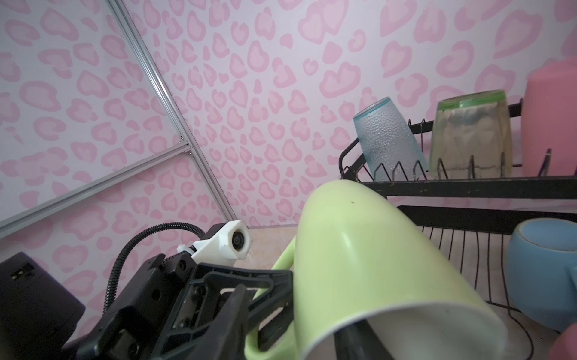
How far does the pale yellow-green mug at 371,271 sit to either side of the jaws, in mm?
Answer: right 32
